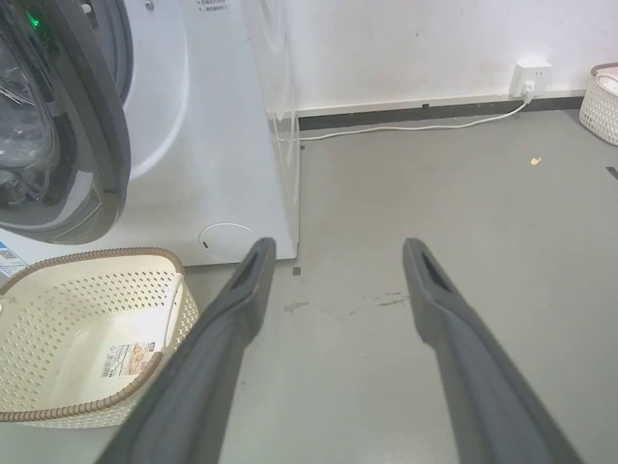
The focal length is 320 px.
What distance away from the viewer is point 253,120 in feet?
1.342

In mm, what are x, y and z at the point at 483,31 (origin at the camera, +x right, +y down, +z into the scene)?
(466, -539, 794)

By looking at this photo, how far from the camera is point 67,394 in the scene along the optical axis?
519mm

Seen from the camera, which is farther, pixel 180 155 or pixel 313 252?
pixel 313 252

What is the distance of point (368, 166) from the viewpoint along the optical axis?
85.3cm

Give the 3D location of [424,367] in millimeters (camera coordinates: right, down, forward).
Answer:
(183, 216, 487)

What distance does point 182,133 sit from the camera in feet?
1.390

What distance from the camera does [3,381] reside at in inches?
18.33

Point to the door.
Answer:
(17, 116)

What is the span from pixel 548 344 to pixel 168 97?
674 millimetres

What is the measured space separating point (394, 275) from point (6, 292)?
2.114ft

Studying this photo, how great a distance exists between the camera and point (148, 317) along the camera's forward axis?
60.2cm

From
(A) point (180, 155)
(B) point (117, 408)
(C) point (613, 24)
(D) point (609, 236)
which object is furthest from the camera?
(C) point (613, 24)

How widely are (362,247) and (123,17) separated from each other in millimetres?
525

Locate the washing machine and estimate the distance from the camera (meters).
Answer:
[211, 129], 0.420 meters

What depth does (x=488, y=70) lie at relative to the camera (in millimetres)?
869

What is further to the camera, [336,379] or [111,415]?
[336,379]

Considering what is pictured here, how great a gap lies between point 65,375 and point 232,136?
19.49 inches

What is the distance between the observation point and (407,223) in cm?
69.7
